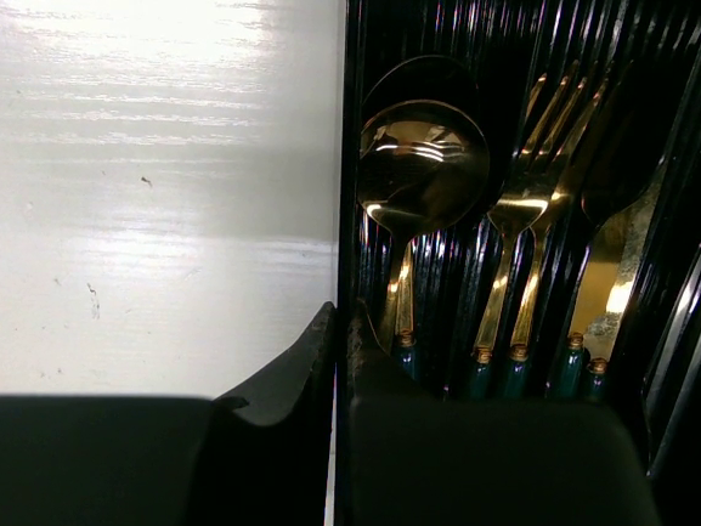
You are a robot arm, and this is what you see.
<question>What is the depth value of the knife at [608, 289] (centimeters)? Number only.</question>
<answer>18.3</answer>
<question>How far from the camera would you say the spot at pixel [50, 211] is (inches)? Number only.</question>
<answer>6.3</answer>
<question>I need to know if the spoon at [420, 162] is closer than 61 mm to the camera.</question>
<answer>No.</answer>
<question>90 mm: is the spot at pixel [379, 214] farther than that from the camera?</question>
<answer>Yes.</answer>
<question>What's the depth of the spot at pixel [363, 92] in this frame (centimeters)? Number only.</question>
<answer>14.4</answer>
